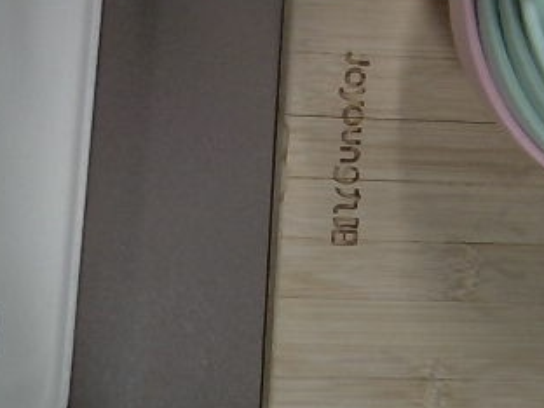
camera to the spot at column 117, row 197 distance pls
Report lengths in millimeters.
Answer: 300 mm from the camera.
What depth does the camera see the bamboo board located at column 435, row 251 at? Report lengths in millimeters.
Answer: The bamboo board located at column 435, row 251 sits about 308 mm away.
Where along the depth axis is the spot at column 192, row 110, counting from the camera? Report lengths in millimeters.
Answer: Looks like 299 mm.
